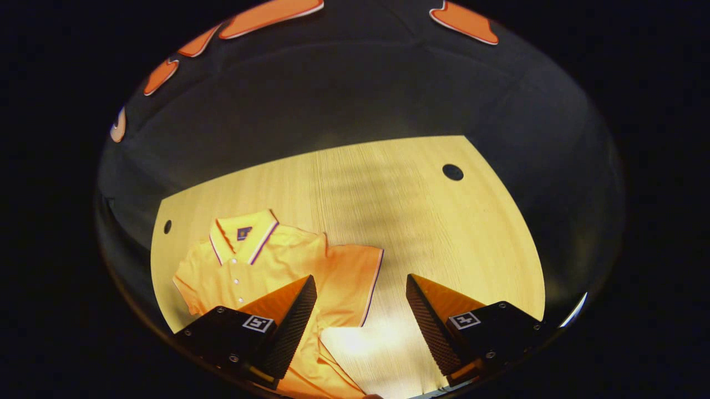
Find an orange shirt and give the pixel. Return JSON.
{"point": [260, 265]}
